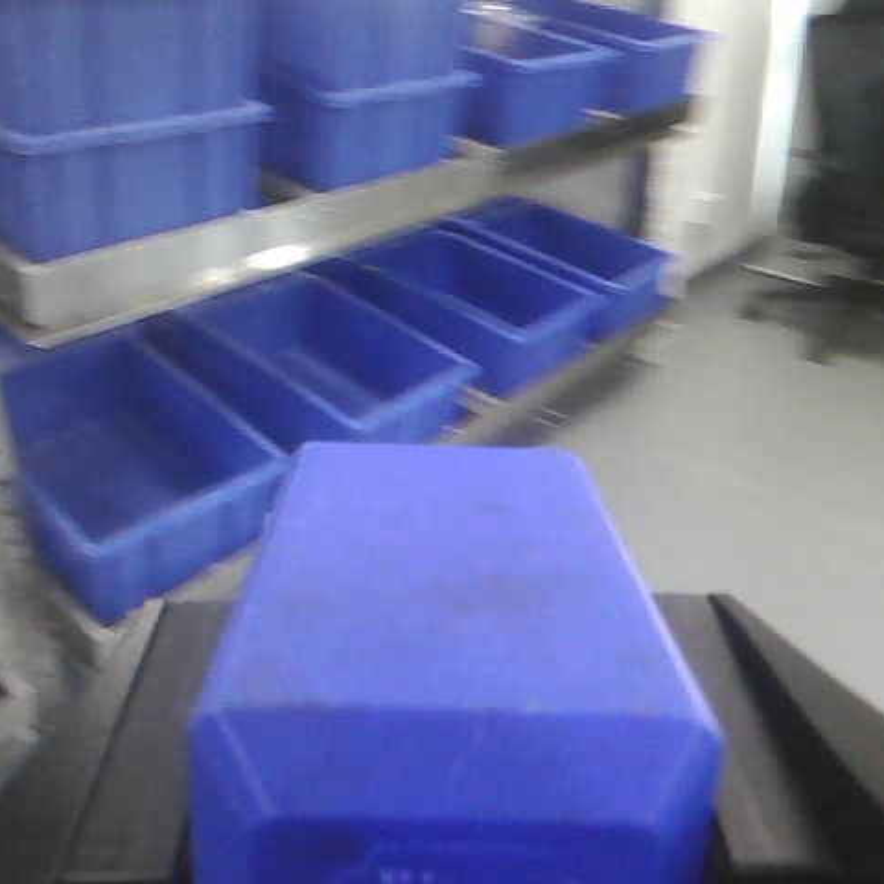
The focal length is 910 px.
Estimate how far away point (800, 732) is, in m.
0.084
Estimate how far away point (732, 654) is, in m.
0.099
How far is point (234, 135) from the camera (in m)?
1.194
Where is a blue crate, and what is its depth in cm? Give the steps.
Pixel: (448, 691)
Edges: (212, 663), (684, 663)
Size in pixels = 684 - 212 = 472 px
Actual size: about 4.0 cm
Depth = focal length * actual size / size in pixels = 910 * 4.0 / 472 = 7.7 cm
